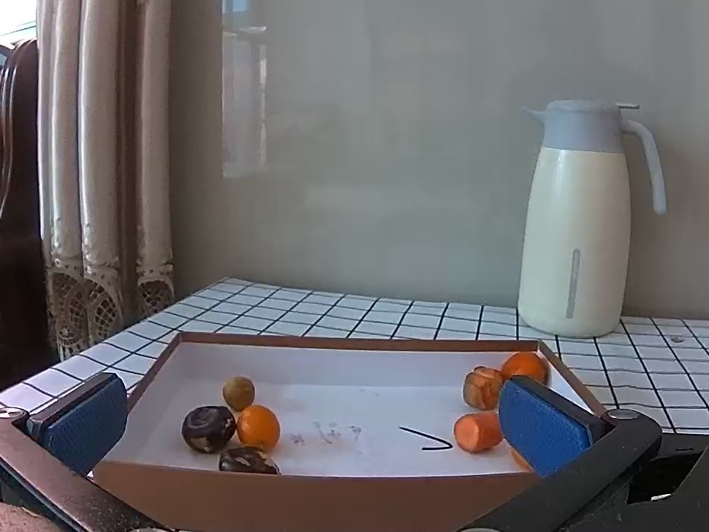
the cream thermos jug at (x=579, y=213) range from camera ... 23 inches
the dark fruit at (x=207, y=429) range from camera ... 15 inches
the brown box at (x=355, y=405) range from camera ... 18 inches
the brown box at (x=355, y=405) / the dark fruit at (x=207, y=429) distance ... 5 inches
